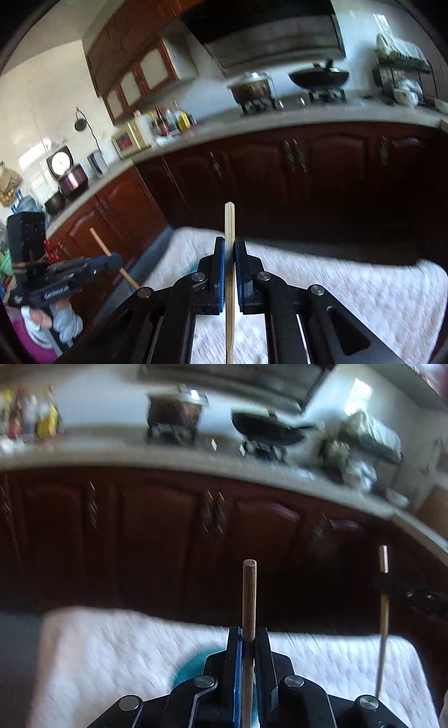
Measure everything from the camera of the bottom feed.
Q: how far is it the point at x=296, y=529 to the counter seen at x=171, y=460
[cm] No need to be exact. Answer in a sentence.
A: Between the point at x=296, y=529 and the counter seen at x=171, y=460, the distance is 52 centimetres.
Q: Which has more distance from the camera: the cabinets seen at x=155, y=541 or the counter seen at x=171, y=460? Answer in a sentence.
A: From the camera's viewpoint, the farther of the counter seen at x=171, y=460 and the cabinets seen at x=155, y=541 is the cabinets.
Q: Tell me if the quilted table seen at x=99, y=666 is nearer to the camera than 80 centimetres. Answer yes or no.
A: Yes.
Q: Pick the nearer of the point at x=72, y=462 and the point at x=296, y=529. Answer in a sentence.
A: Checking the point at x=72, y=462 against the point at x=296, y=529, the one with less depth is the point at x=72, y=462.
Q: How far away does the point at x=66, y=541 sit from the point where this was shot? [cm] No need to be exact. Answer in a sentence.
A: The estimated depth of the point at x=66, y=541 from the camera is 76 centimetres.
